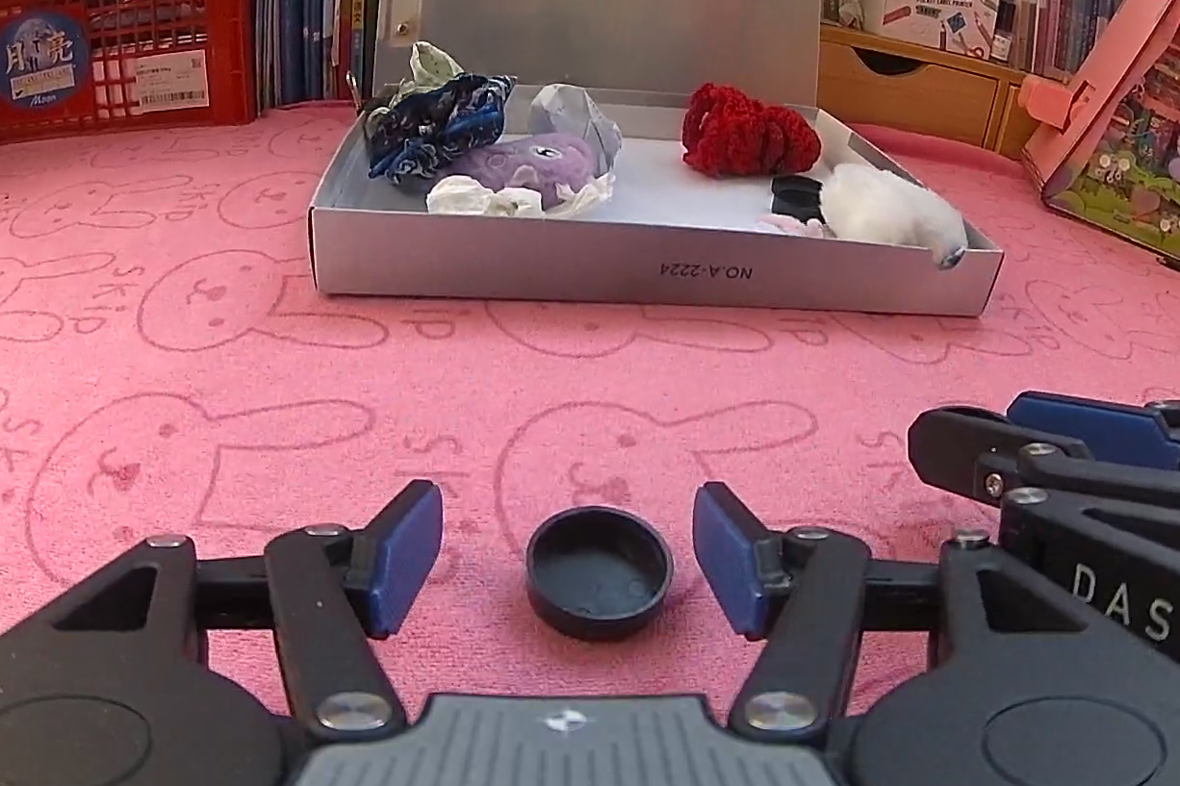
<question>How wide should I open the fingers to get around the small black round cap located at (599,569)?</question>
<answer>~1.3 inches</answer>
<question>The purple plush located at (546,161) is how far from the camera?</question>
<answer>~12.3 inches</answer>
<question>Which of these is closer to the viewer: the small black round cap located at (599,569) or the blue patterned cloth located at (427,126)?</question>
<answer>The small black round cap</answer>
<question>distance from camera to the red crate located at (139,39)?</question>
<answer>~16.8 inches</answer>
